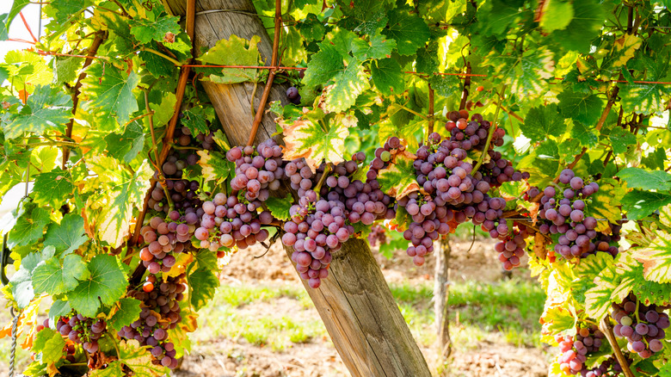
The estimated width of the hanging grape bunch at (640, 325) is 90 millimeters.
Seen from the camera, the hanging grape bunch at (640, 325) lies at a depth of 803 millimeters.
At full length, the grape cluster at (157, 317) measures close to 140 millimeters.
In the depth comparison of the grape cluster at (157, 317) and the grape stem at (490, 130), the closer one is the grape stem.
